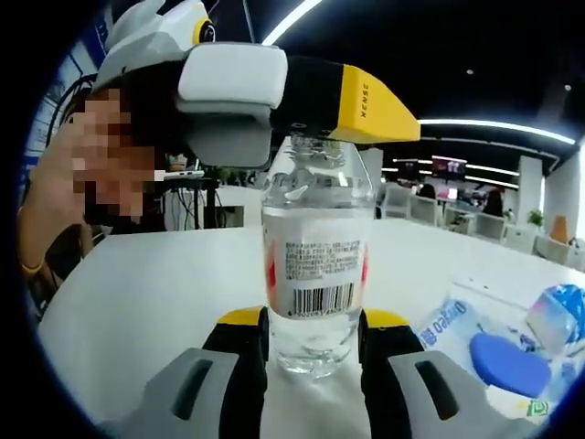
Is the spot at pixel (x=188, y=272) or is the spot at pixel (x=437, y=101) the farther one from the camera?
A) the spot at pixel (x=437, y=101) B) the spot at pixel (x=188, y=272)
A
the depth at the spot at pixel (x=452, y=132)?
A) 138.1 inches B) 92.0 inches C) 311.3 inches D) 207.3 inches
A
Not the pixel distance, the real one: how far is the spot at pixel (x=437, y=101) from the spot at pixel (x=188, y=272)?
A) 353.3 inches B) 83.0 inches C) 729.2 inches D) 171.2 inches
D
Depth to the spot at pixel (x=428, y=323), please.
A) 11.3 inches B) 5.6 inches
B
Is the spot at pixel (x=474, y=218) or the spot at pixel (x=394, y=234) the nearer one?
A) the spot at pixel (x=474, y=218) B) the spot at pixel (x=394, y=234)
B
